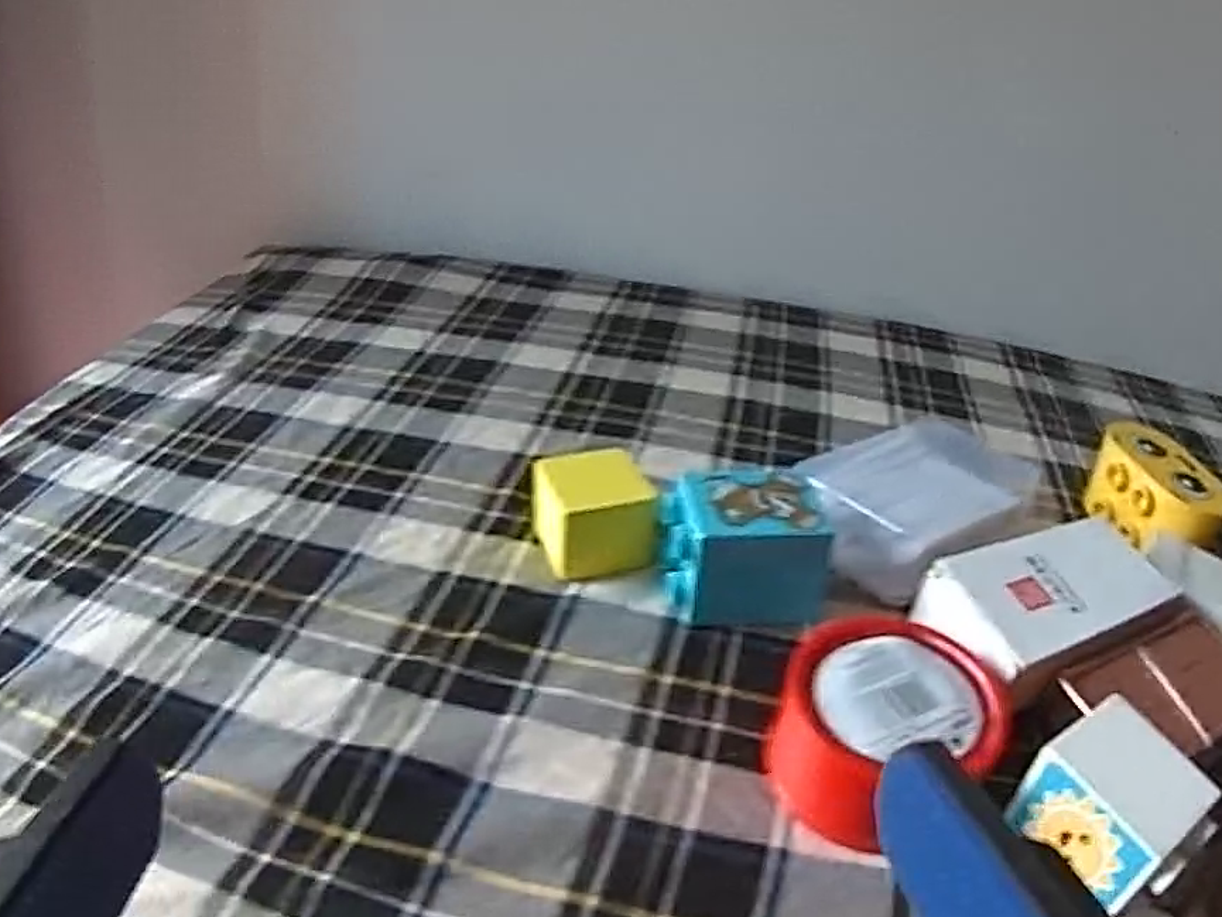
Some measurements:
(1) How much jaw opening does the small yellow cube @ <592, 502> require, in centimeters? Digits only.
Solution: 3.5
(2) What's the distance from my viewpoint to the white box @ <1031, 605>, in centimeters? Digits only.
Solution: 19.6
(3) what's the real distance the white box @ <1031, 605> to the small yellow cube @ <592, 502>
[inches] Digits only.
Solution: 4.9
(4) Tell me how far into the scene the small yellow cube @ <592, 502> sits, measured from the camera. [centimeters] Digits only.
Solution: 24.2
